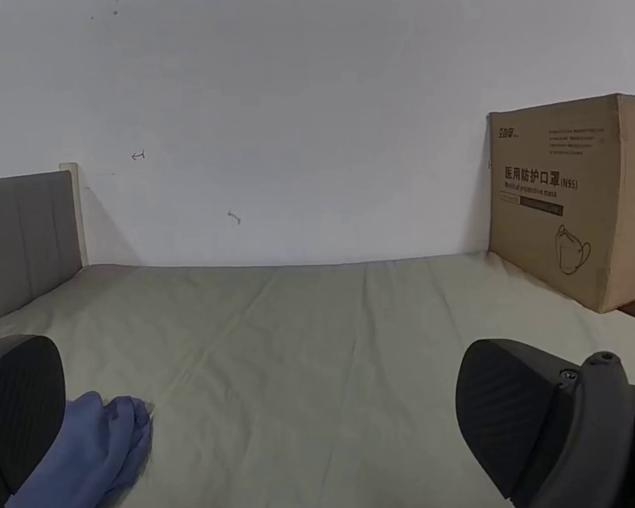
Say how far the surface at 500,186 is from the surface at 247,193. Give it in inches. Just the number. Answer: 34.7
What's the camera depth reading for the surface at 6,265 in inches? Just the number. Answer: 27.5
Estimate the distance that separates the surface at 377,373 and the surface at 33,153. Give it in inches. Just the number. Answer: 55.1
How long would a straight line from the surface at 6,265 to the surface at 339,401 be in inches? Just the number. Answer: 34.5
